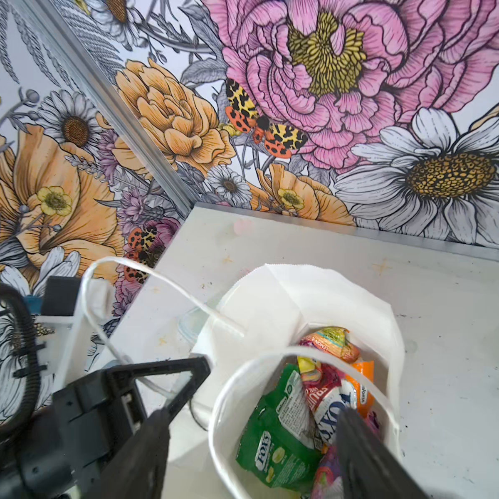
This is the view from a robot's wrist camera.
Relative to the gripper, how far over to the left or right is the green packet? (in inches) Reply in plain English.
The sideways correction needed to align the end effector with the green packet is 1.2 inches to the right.
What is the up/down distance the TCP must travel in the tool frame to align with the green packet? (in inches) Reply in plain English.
Measured in the wrist cam image, the green packet's vertical distance from the end effector's aim line is 9.1 inches down.
